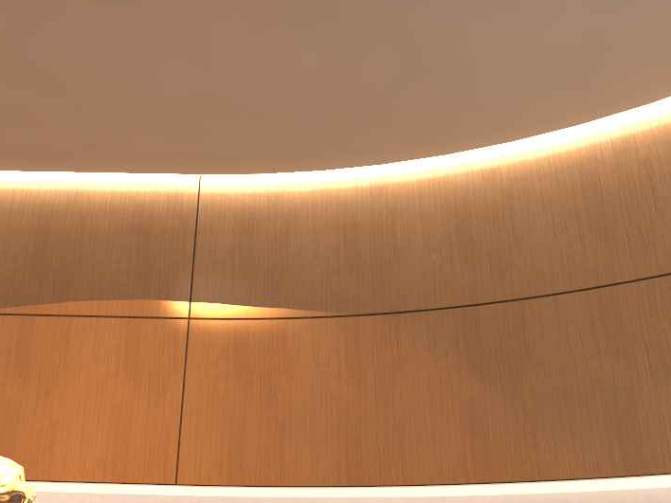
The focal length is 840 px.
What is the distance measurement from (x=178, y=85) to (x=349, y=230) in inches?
43.4

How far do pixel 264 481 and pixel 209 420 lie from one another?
1.18 feet

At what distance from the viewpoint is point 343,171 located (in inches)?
163

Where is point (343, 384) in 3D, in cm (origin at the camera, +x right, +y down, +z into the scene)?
(3, 58, 371)

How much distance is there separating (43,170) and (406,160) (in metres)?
1.77

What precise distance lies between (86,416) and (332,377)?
3.60 feet

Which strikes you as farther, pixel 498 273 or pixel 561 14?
pixel 498 273

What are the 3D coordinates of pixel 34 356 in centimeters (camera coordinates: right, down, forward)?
(-137, 48, 377)

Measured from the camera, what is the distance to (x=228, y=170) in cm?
405

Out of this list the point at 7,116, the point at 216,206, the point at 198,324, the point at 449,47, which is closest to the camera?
the point at 449,47

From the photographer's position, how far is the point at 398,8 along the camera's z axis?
9.79 feet

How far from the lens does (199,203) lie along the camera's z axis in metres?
4.13

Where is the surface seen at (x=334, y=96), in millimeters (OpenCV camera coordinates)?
(-6, -647, 3481)

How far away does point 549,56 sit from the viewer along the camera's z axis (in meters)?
3.25

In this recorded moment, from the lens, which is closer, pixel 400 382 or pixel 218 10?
pixel 218 10

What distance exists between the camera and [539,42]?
3172 mm

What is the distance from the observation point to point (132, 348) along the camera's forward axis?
3.81 metres

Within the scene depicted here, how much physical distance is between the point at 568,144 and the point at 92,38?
2099mm

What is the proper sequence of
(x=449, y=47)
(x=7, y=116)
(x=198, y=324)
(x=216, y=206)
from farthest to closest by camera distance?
(x=216, y=206) → (x=198, y=324) → (x=7, y=116) → (x=449, y=47)

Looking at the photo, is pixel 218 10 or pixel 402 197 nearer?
pixel 218 10

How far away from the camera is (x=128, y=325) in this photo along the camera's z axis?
3.85m

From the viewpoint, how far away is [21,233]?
402 centimetres

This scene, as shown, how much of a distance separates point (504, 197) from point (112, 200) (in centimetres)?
189
